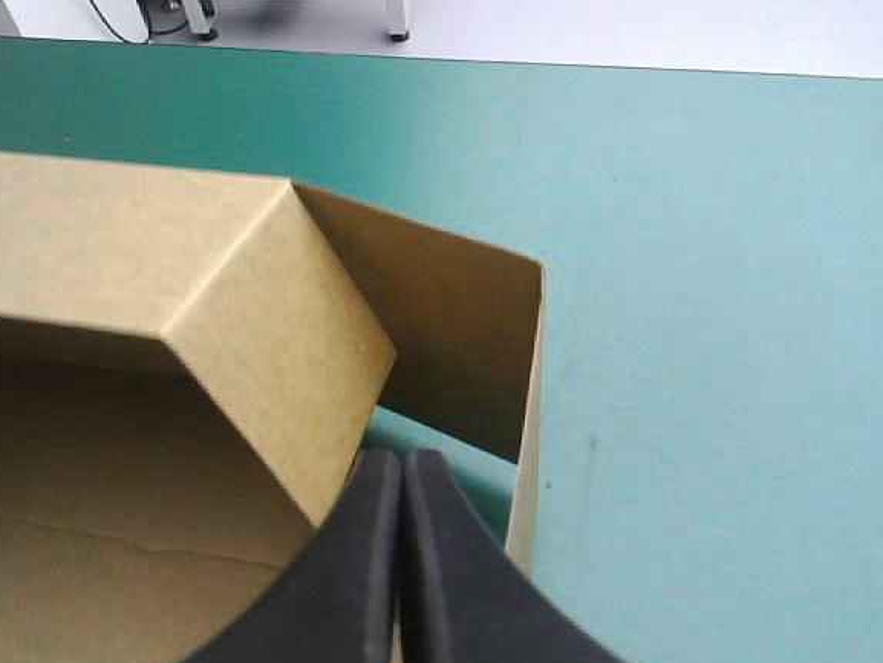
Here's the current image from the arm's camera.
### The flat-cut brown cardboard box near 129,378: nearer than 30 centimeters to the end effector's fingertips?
No.

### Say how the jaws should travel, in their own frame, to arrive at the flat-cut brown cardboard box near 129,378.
16.4 centimeters left, 13.5 centimeters down and 31.9 centimeters forward.

